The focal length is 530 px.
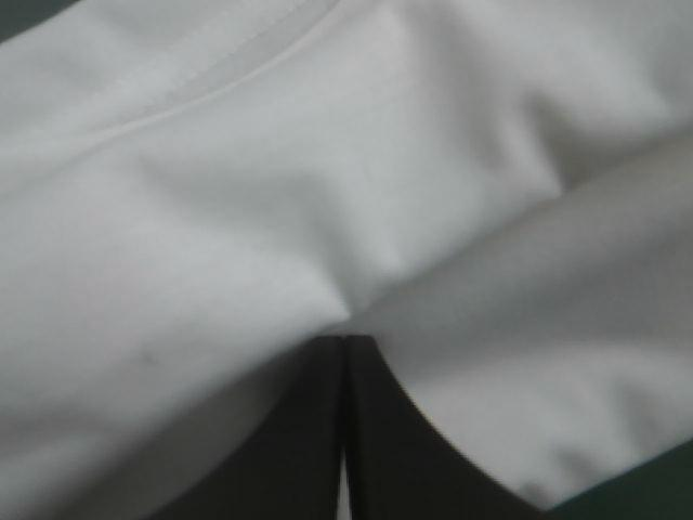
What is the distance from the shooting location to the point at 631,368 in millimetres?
148

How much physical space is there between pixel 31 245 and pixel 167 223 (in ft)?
0.078

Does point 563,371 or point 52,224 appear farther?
point 563,371

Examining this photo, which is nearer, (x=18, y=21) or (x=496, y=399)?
(x=18, y=21)

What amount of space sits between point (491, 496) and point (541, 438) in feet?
0.296

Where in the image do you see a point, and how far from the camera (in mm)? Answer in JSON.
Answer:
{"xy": [344, 351], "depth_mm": 107}

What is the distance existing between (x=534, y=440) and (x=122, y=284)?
0.109 metres

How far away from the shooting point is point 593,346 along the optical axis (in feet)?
0.478

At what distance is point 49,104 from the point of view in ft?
0.333

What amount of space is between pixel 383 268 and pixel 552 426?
67 millimetres

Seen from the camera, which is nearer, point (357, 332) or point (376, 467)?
point (376, 467)

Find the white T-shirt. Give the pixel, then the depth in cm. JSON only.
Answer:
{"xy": [326, 195], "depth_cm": 11.6}

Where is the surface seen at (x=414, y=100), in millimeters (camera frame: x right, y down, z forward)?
(16, -30, 123)

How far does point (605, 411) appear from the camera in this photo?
14.7 cm

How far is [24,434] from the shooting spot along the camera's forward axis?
0.335ft

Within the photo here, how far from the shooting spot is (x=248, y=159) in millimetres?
111

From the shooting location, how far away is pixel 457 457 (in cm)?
7.2

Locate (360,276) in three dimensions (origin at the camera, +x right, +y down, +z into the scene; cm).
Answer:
(0.4, 1.0, 11.9)

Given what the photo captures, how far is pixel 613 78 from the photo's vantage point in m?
0.129
